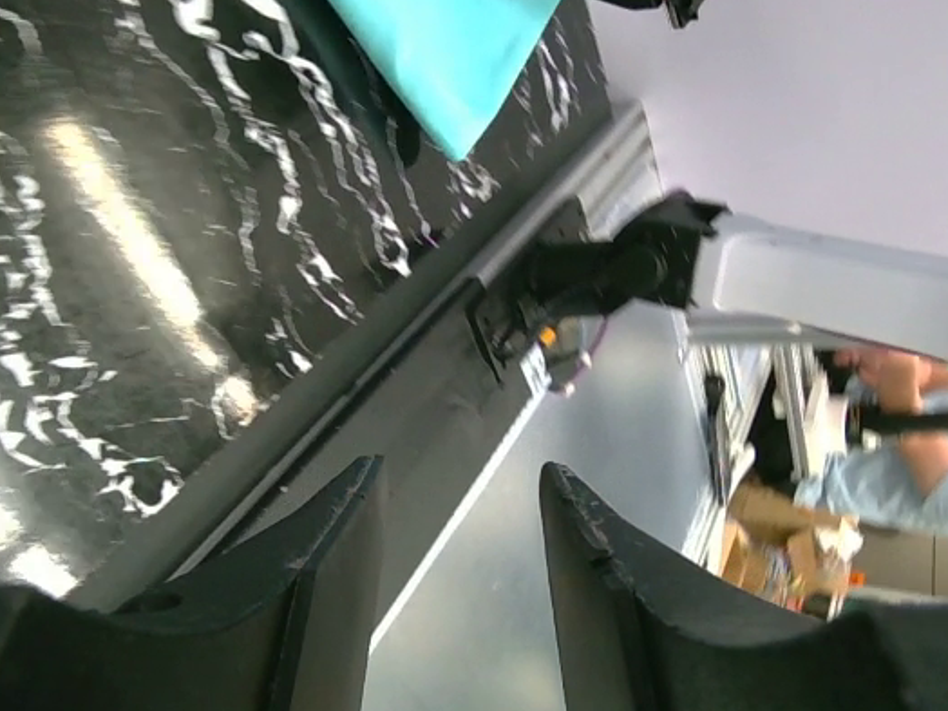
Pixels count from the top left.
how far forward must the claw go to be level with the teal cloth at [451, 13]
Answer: Approximately 36.5 centimetres.
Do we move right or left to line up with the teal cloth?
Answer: Left.
